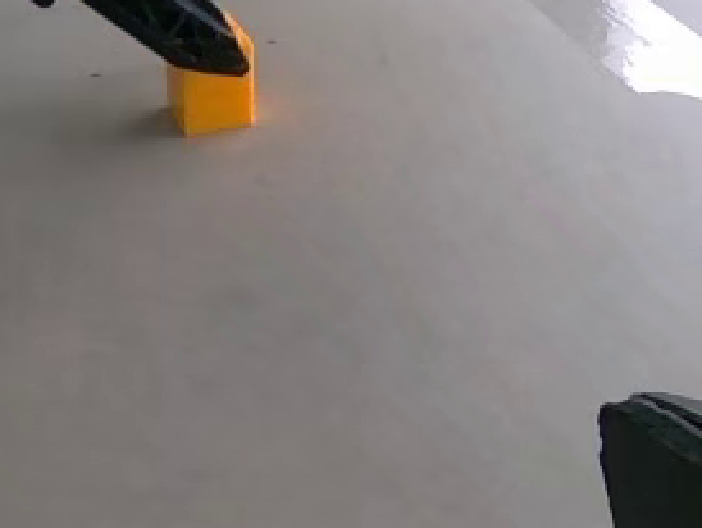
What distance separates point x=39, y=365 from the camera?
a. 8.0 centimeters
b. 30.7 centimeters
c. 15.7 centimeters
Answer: b
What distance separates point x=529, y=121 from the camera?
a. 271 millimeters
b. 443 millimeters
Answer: b
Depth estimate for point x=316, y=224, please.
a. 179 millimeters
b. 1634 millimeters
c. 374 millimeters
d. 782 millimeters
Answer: c
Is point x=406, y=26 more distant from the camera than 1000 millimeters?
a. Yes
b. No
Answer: b
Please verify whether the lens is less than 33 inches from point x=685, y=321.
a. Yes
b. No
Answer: a
